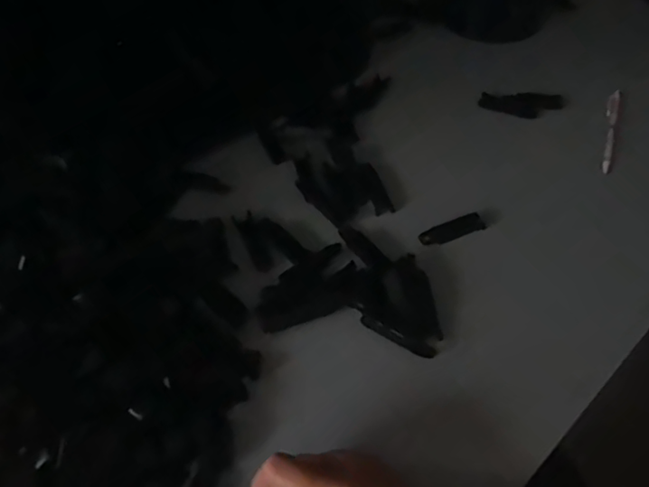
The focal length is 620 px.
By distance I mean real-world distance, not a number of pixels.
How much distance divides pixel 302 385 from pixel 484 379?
139 mm

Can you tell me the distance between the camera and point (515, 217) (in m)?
0.593

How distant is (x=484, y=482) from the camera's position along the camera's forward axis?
0.430m

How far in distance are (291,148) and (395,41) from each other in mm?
202

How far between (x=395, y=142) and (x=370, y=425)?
0.300 meters

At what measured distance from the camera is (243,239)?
558 millimetres

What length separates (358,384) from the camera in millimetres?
473

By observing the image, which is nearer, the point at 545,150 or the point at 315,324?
the point at 315,324

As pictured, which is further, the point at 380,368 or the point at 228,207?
the point at 228,207

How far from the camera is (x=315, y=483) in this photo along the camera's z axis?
367 mm

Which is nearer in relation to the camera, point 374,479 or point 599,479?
point 374,479

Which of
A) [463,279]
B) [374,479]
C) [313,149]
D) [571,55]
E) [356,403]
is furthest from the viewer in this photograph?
[571,55]

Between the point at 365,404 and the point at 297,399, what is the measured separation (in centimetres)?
5.0

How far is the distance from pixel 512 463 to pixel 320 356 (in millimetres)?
158

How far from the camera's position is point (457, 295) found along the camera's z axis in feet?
1.719

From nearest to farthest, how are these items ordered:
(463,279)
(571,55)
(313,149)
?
(463,279), (313,149), (571,55)

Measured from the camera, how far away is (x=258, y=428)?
17.93 inches

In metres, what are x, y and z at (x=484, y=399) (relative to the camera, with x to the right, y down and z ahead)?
(0.120, 0.117, 0.468)

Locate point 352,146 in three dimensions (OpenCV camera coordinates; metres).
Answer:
(0.029, -0.099, 0.629)

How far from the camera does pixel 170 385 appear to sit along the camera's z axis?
0.446 metres

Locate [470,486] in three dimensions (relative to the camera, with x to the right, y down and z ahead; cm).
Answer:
(9.9, 16.4, 42.9)

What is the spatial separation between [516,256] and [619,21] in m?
0.505

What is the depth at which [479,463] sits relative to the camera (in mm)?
439
